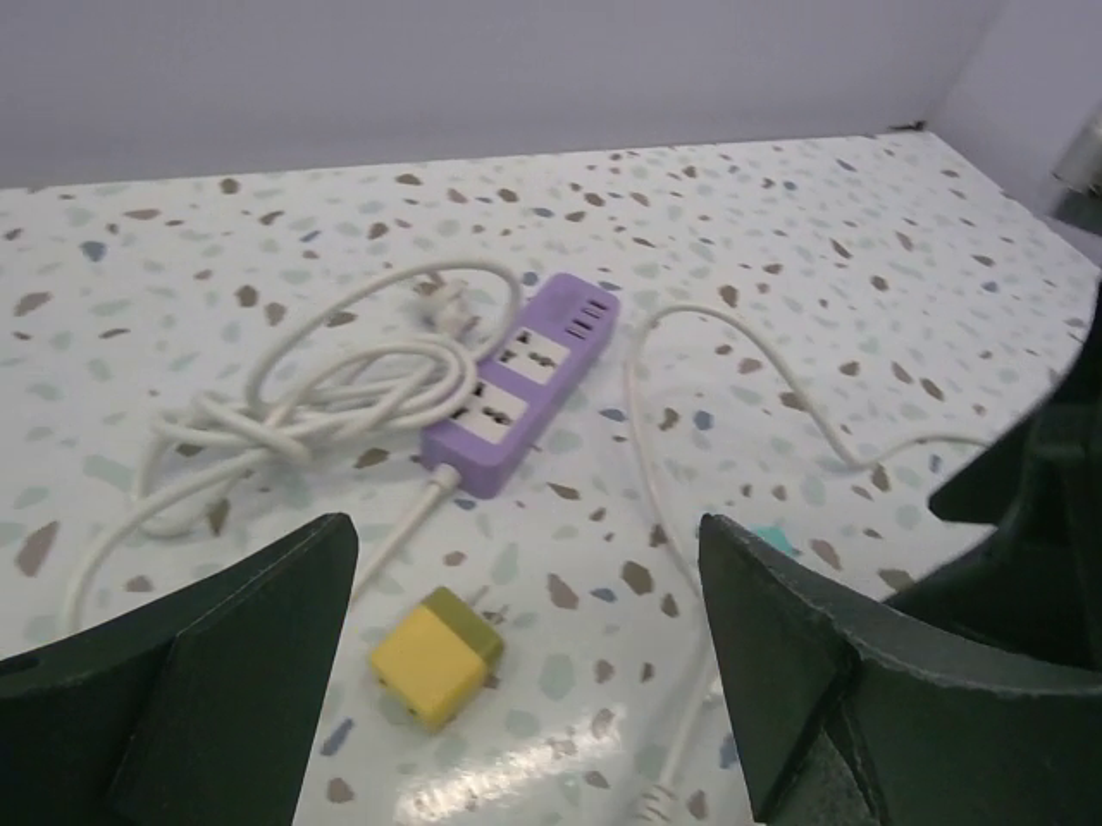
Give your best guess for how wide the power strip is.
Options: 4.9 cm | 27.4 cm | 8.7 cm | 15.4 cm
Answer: 4.9 cm
